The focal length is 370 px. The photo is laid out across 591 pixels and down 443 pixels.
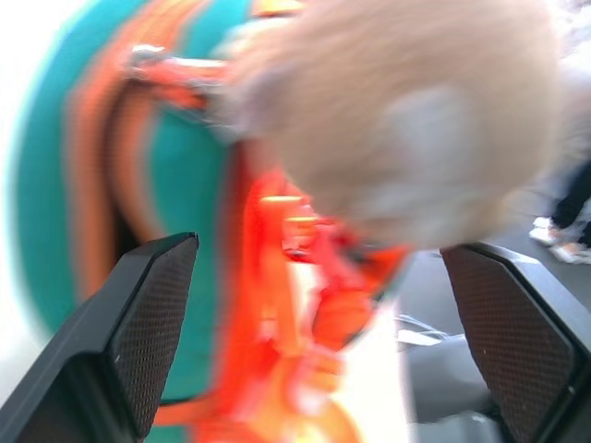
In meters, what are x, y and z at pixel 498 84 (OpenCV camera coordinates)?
(0.037, -0.026, 0.066)

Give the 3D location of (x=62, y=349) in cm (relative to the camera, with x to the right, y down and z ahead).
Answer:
(-3.7, 2.0, 5.7)

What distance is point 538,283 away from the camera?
69mm

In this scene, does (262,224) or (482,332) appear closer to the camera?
(482,332)

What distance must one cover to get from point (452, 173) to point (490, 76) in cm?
1.9

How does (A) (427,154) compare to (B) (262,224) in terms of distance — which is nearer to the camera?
(A) (427,154)

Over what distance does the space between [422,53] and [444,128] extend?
1.4cm

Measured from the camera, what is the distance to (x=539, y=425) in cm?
6.3

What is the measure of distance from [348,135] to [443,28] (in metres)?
0.025

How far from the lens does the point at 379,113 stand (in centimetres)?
6.9

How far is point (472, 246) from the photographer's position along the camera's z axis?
0.290ft

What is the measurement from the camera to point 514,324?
0.232 ft

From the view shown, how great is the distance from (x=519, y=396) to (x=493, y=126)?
52 millimetres

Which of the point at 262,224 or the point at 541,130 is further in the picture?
the point at 262,224

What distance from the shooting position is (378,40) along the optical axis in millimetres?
67

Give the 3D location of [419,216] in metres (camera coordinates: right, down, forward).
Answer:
(0.026, -0.001, 0.076)

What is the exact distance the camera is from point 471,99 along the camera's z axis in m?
0.067

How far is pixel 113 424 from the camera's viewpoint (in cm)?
6.1

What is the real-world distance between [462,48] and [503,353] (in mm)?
61

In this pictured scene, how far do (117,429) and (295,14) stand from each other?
0.284 feet

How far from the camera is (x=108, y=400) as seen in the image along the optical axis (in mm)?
59
